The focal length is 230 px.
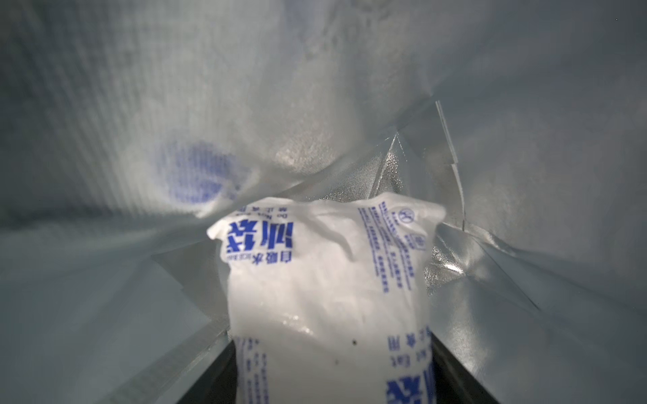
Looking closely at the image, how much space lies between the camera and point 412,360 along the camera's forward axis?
0.223ft

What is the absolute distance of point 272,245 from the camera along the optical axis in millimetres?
79

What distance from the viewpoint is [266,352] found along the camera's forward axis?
7.2cm

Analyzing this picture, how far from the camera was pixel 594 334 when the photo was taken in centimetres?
22.3

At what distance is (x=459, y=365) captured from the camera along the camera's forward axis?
6.8 centimetres

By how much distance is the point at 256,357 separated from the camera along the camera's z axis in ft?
0.24

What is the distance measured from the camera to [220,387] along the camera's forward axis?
0.238ft

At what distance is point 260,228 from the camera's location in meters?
0.08
